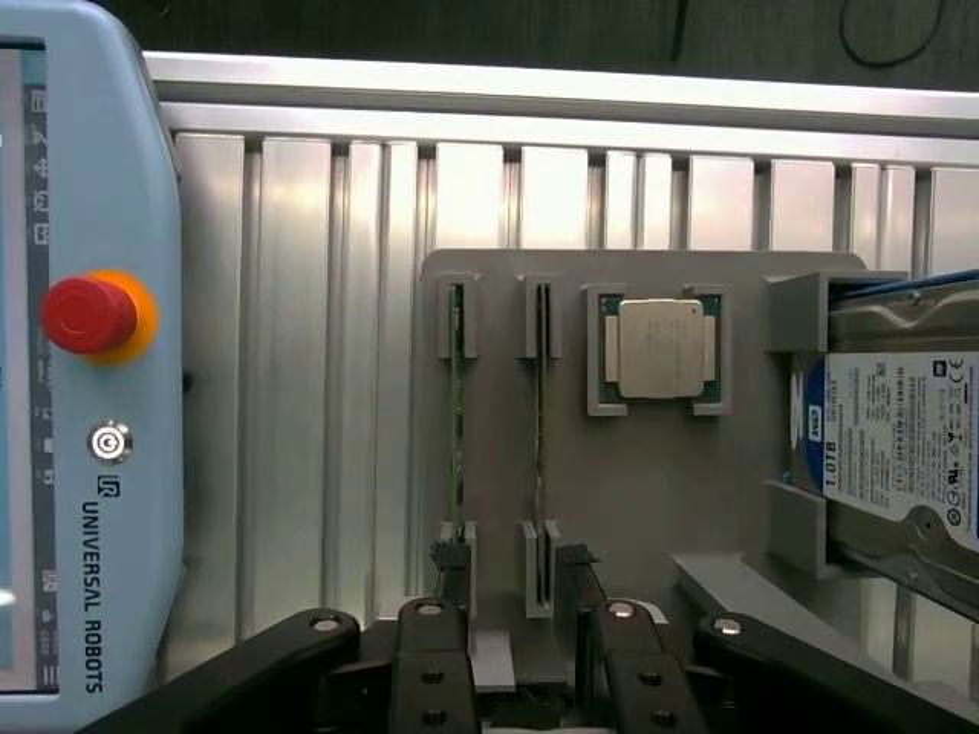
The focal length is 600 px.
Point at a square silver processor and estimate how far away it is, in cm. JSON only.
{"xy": [661, 340], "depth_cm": 26.2}
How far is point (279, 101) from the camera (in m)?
0.280
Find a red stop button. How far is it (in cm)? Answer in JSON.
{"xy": [89, 317], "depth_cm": 21.7}
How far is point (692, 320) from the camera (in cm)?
26.3
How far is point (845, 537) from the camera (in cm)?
23.5
